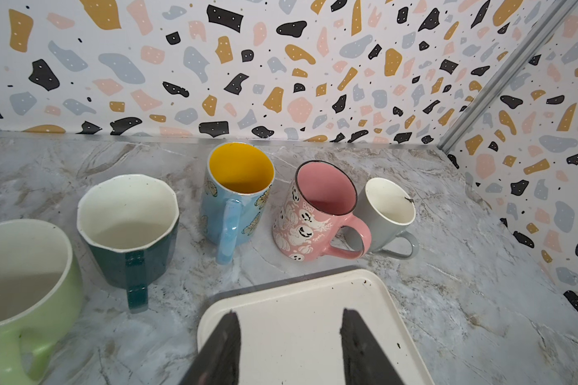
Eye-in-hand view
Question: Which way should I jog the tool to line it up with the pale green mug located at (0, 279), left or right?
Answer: Left

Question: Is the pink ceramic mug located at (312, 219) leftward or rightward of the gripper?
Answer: Right

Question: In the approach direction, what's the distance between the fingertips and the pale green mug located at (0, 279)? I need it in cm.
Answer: 11.8 centimeters

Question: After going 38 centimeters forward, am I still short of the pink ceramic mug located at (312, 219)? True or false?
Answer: False

